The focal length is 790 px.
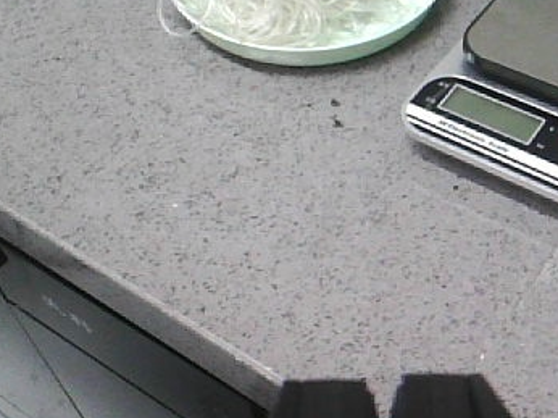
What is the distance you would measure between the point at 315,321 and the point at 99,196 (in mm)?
140

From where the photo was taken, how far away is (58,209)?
42.8cm

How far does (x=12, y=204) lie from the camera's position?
1.421 ft

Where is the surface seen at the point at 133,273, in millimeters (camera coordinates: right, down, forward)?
(-70, 31, 396)

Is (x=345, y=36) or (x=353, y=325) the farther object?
(x=345, y=36)

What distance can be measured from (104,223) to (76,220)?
0.047 feet

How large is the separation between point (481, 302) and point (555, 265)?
4.4cm

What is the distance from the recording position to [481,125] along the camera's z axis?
0.411 metres

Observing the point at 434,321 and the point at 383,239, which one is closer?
the point at 434,321

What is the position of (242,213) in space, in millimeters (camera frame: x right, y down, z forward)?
(-19, 3, 414)

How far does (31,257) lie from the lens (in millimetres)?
472

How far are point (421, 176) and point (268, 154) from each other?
0.085 metres

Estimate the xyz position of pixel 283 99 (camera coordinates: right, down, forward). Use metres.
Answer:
(0.003, -0.064, 0.470)

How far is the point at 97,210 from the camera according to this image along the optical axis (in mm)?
425

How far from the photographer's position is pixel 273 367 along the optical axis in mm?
355

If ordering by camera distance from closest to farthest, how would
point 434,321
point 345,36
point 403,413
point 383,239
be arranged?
point 403,413, point 434,321, point 383,239, point 345,36

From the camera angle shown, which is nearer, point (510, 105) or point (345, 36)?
point (510, 105)

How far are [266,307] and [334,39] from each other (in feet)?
0.605

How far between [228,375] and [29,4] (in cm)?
30.4

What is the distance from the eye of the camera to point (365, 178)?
423 millimetres

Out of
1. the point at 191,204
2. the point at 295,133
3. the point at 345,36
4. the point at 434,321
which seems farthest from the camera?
the point at 345,36

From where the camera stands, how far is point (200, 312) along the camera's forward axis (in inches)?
14.84

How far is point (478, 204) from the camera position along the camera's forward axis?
404mm
